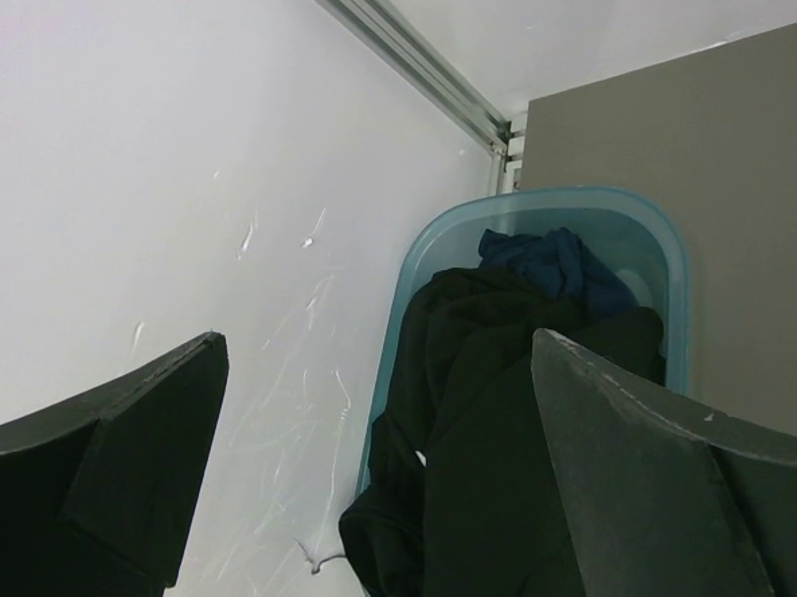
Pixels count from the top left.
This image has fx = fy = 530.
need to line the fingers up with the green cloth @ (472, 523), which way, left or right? right
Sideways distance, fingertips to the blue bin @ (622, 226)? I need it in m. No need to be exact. 0.19 to the right
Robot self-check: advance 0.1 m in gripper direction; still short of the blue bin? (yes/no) Yes.
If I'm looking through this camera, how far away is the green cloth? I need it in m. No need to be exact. 0.36
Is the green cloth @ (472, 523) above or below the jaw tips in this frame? Below.
